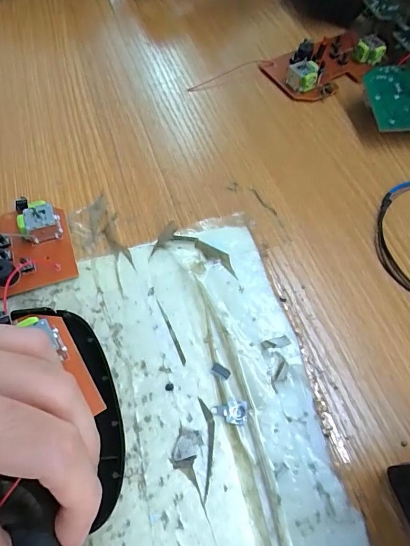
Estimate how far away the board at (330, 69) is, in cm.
28.5
